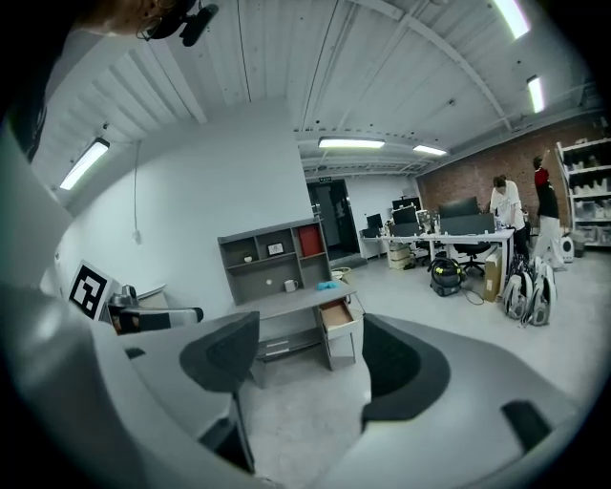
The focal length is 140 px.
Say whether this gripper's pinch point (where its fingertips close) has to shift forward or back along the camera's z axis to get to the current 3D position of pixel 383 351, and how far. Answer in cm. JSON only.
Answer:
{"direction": "back", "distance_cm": 4.6}

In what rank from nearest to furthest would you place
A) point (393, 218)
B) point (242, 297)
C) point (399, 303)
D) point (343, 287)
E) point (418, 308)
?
point (343, 287), point (242, 297), point (418, 308), point (399, 303), point (393, 218)

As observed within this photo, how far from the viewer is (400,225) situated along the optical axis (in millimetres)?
2588

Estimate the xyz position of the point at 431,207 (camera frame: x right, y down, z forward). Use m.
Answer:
(4.202, -1.223, 3.843)

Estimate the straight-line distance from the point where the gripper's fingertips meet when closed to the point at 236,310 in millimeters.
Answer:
1209

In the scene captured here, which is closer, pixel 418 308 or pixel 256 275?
pixel 256 275

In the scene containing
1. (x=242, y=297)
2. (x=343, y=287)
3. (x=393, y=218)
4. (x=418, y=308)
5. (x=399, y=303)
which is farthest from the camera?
(x=393, y=218)

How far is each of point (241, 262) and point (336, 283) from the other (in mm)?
878

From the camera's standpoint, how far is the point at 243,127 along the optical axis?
125.1cm

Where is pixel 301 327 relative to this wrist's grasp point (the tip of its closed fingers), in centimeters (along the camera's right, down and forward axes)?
(-5.0, 77.6, 120.7)

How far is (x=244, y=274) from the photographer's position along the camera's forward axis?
127.5cm

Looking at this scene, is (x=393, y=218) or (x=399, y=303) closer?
(x=399, y=303)

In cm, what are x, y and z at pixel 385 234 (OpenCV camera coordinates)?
(196.4, -24.1, 333.3)

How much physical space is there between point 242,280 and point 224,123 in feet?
5.717

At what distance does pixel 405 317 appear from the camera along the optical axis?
4.687 feet

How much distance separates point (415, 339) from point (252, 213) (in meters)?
1.387

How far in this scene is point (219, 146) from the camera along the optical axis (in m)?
1.205

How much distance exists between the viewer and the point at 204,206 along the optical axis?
1.190m

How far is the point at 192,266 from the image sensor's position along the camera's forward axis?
3.818ft

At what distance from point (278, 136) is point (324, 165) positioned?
2.239 meters

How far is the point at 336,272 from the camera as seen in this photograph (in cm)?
205.4

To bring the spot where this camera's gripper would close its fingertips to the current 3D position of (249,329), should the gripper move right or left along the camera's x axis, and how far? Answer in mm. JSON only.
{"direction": "left", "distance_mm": 27}

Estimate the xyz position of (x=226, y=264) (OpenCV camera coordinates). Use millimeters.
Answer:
(-716, 179, 1178)

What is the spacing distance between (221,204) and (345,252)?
13.524 feet

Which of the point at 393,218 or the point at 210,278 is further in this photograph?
the point at 393,218

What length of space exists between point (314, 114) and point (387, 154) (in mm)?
2535

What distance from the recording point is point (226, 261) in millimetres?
1191
